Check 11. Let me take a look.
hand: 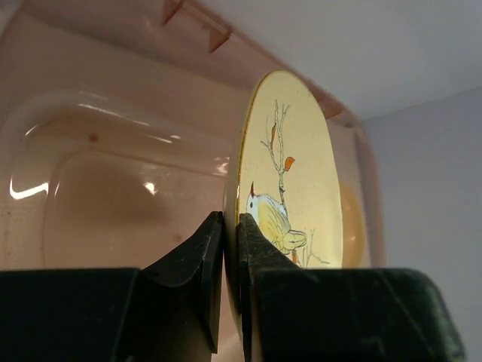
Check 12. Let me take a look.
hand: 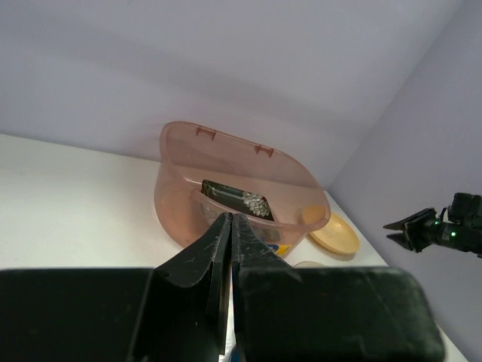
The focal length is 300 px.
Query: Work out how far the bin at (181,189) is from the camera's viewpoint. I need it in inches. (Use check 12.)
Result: 21 inches or so.
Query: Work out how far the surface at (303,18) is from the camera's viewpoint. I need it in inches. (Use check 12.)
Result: 28 inches.
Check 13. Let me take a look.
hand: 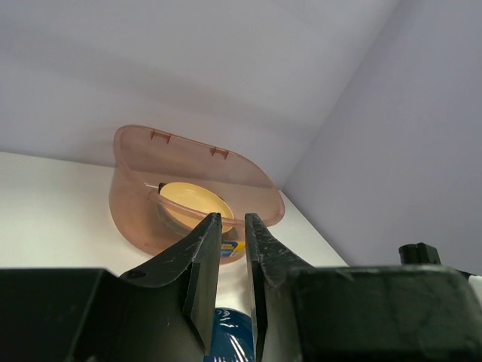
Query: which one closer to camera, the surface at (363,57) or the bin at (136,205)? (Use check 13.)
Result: The bin at (136,205) sits closer.
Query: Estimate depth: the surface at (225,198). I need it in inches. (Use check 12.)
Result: Maybe 30 inches.
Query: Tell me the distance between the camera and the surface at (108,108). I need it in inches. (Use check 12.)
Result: Approximately 27 inches.
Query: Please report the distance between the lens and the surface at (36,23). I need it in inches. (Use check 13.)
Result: Depth: 21 inches.
